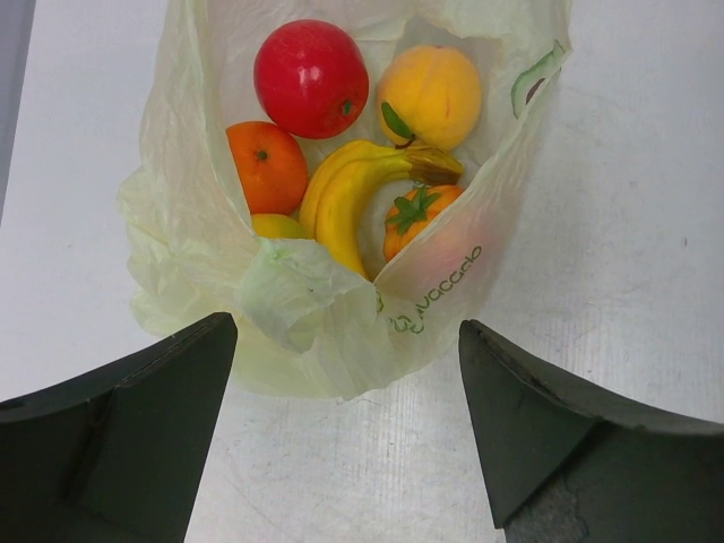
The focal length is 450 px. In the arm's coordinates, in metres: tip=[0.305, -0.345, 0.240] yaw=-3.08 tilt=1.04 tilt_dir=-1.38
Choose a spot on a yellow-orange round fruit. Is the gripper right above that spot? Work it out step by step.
Yellow-orange round fruit: at (430, 96)
Where the gripper would land: (414, 334)
Error right in the image ≈ 0.021 m
Error up in the image ≈ 0.164 m
Image right, in the arm's axes = (cos(yaw), sin(yaw)) = (cos(-3.08), sin(-3.08)) = (-0.998, -0.062)
Image up, in the arm's axes = (-sin(yaw), cos(yaw)) = (0.062, -0.998)
Move = error right * image right + error up * image up = 0.021 * (-0.998, -0.062) + 0.164 * (0.062, -0.998) = (-0.011, -0.165) m
Goal = tip + move = (0.305, -0.345) + (-0.011, -0.165) = (0.294, -0.510) m
Distance to move = sqrt((-0.011)^2 + (-0.165)^2) = 0.165 m
Lined up (within 0.02 m)? 0.165 >= 0.02, so no
